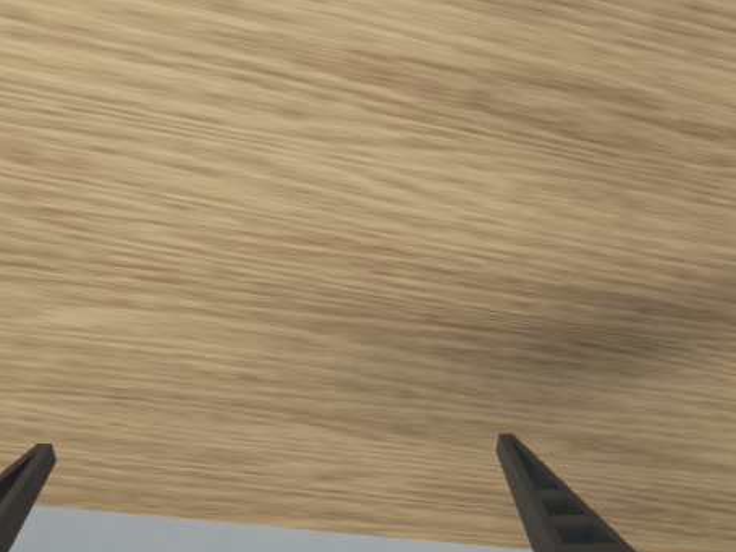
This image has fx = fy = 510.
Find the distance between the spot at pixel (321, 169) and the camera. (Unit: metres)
0.281 metres from the camera.
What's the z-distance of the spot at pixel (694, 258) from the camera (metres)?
It's about 0.338 metres away.
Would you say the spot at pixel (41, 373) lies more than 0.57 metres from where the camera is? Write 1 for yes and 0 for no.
0
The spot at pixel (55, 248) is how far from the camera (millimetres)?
Around 285 millimetres.
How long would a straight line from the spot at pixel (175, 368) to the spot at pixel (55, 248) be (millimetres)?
I'd say 105 millimetres.
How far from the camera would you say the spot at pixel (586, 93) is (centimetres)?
27.8 centimetres.
